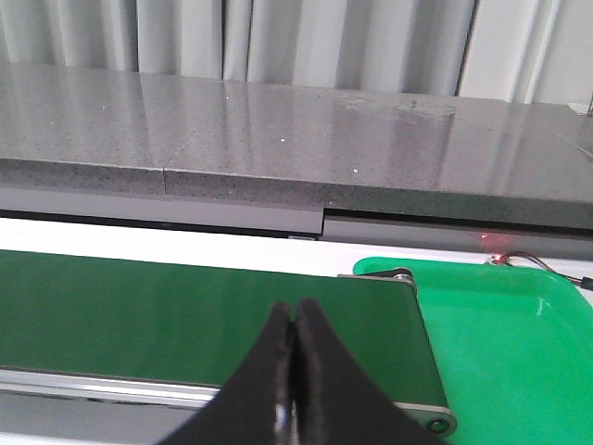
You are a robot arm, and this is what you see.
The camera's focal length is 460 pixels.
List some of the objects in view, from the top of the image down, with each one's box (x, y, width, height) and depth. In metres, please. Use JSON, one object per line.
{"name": "dark green board", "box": [0, 250, 447, 156], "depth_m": 0.385}
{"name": "green tray", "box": [354, 258, 239, 187], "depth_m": 0.483}

